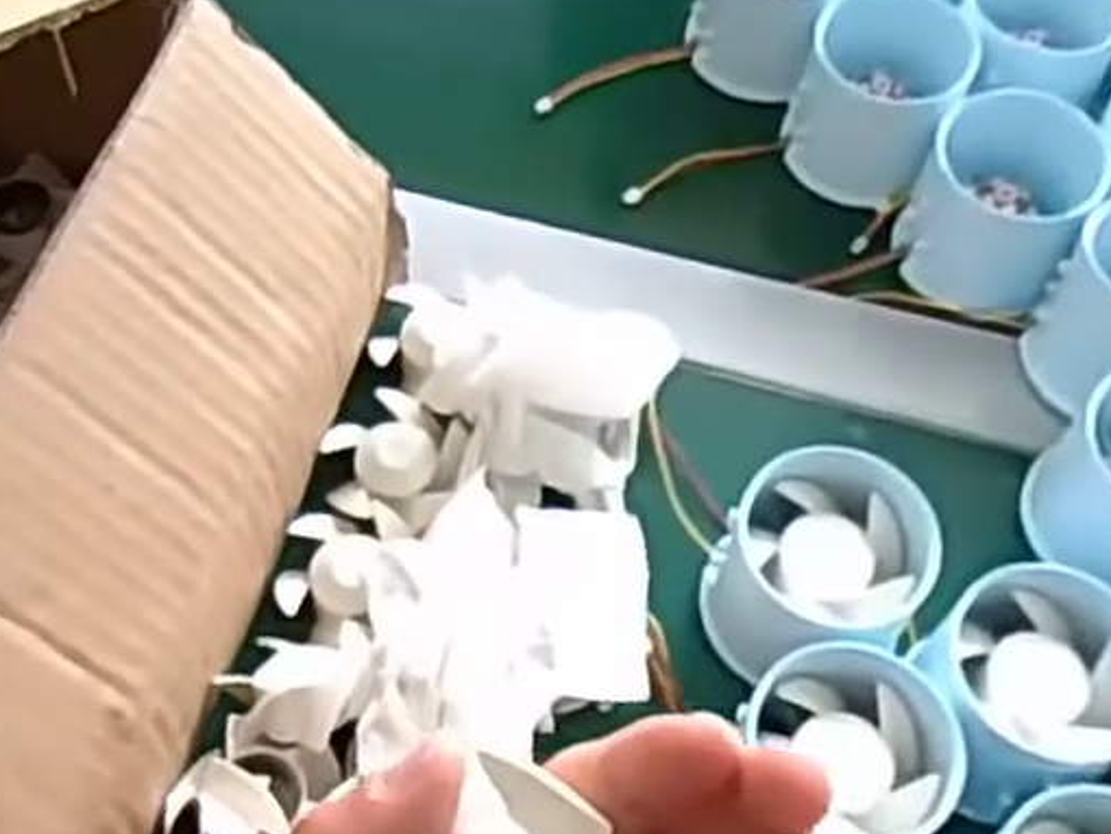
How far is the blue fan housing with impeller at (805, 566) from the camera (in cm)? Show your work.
Edges: (704, 566), (941, 566)
Physical size ≈ 6.4 cm
Size in pixels = 941 − 704 = 237 px
Focal length ≈ 1570 px
Depth = focal length × physical size / size in pixels = 1570 × 6.4 / 237 = 42.4 cm
